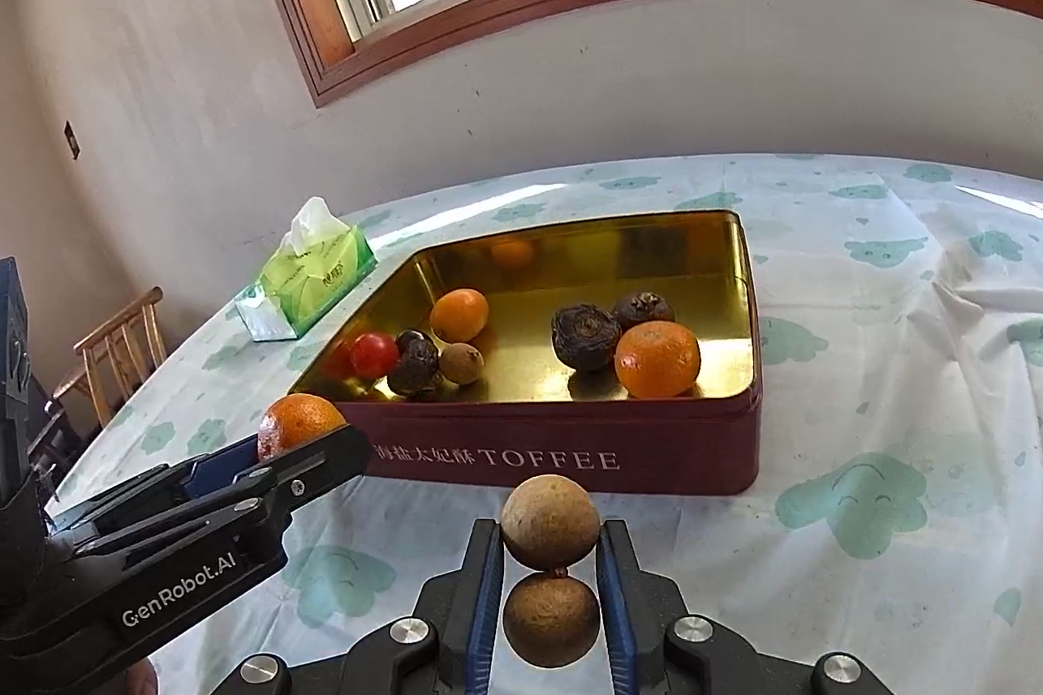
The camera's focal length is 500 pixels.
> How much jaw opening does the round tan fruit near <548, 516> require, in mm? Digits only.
22
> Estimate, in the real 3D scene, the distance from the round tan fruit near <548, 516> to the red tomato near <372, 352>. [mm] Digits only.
216
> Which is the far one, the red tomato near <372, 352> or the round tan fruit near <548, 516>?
red tomato
